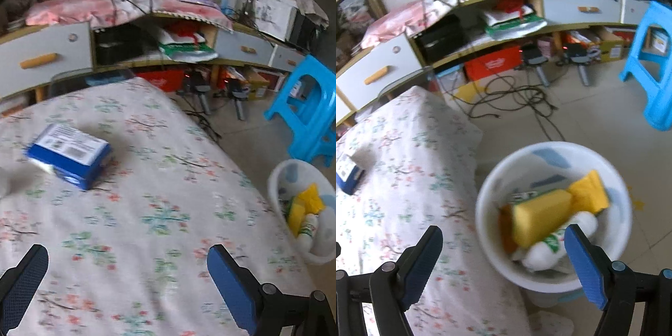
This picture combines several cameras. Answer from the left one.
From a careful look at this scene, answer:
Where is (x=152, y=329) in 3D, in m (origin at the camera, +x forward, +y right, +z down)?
(0.128, -0.006, 0.132)

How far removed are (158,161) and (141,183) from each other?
1.51 inches

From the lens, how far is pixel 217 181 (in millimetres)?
238

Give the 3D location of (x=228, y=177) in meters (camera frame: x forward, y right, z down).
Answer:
(0.245, 0.075, 0.011)

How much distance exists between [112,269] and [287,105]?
3.436ft

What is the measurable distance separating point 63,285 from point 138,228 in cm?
8.9

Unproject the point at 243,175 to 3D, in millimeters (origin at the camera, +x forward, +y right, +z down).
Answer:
(258, 100, 7)

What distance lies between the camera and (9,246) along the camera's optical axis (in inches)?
5.62

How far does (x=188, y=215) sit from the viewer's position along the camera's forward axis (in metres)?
0.20

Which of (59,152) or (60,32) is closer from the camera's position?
(59,152)

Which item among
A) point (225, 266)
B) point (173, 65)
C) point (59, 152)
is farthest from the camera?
point (173, 65)

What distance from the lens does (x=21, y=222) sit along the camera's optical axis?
0.531 ft

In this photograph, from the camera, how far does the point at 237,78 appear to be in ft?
3.07

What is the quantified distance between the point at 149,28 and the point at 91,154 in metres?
0.78

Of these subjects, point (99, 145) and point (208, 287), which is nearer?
point (208, 287)

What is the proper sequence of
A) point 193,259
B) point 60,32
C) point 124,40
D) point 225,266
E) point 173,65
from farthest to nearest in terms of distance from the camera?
point 173,65
point 124,40
point 60,32
point 193,259
point 225,266

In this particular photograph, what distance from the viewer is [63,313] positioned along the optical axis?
0.12 meters

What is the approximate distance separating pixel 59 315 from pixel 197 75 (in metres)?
0.95

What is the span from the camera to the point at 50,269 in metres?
0.14

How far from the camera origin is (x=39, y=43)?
44.8 centimetres

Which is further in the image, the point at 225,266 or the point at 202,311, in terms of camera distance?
the point at 202,311

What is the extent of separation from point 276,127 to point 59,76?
3.319 feet

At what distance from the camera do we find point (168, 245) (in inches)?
7.07
